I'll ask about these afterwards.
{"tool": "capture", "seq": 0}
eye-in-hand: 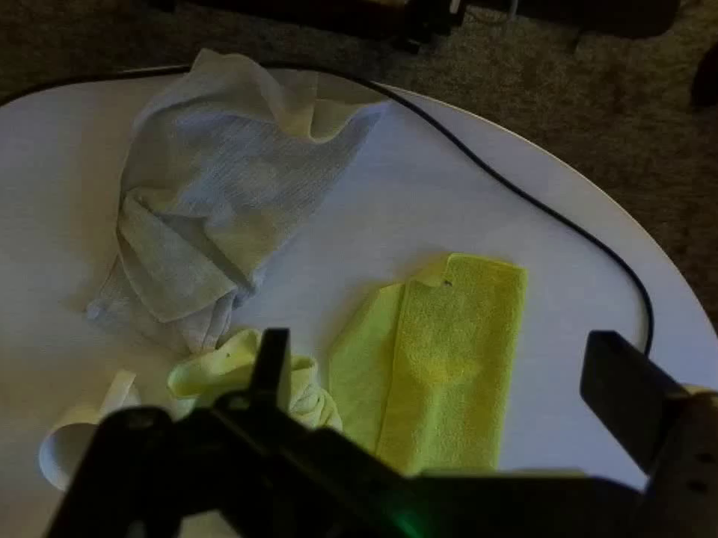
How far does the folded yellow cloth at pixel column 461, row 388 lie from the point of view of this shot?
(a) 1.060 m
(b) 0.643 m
b
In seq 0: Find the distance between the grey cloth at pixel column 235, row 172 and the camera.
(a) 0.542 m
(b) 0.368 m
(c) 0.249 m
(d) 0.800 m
a
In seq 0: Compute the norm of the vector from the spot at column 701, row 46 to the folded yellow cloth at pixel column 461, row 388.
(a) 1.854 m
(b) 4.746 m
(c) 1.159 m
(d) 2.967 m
c
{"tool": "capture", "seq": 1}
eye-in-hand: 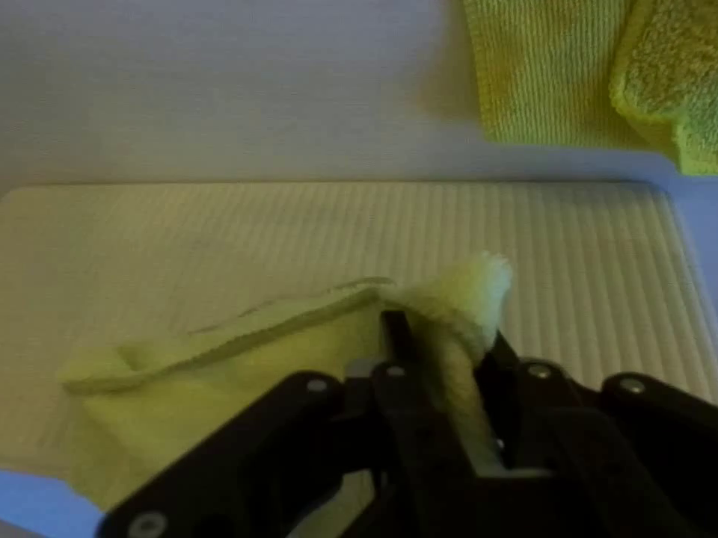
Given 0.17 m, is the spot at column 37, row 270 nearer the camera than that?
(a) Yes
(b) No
b
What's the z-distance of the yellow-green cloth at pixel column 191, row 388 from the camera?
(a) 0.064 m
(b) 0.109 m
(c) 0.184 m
c
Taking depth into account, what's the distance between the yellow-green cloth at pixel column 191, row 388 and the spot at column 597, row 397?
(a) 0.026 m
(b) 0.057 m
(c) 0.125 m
c
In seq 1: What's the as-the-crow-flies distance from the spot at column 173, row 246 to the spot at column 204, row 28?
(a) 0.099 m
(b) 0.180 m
a
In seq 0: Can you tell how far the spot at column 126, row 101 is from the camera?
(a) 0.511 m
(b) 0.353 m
a
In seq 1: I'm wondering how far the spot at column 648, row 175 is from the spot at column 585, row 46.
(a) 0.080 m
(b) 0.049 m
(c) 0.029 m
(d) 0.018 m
a
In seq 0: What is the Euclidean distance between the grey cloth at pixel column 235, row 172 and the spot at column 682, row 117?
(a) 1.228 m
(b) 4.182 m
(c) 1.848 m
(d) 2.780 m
a
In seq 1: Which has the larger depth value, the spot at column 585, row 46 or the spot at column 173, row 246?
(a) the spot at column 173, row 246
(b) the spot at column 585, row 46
a
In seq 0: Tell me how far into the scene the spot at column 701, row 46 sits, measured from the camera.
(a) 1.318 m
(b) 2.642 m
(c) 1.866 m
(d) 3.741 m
a
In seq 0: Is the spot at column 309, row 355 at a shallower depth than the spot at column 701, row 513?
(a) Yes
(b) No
b
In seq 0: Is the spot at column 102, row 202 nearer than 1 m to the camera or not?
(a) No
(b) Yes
b
